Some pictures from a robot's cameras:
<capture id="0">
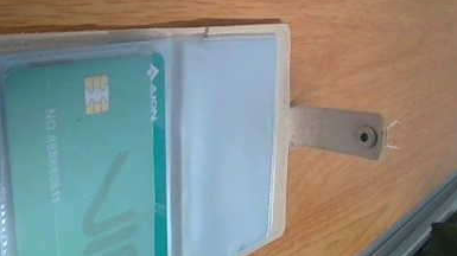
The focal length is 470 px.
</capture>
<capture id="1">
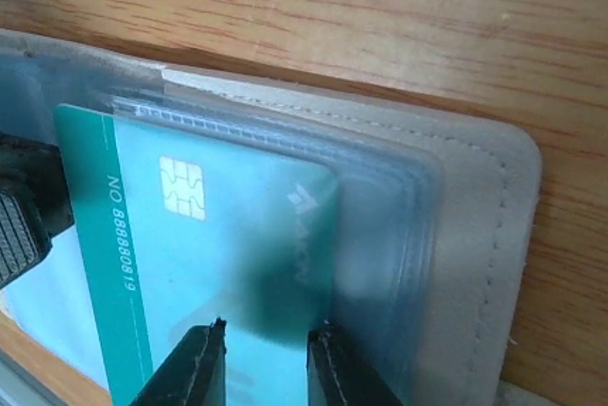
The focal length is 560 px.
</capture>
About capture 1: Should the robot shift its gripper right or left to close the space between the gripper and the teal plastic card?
left
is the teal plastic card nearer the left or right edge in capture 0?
left
